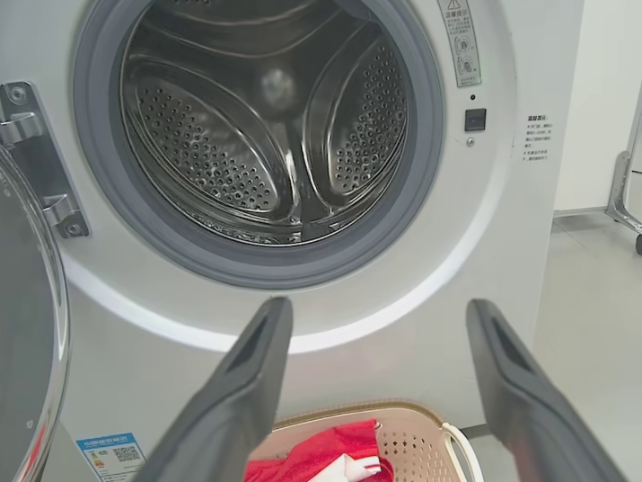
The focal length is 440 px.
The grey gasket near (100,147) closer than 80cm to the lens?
yes
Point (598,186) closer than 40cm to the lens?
no
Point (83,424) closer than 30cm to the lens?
no
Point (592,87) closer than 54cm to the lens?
no
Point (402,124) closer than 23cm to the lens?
no
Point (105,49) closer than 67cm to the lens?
yes
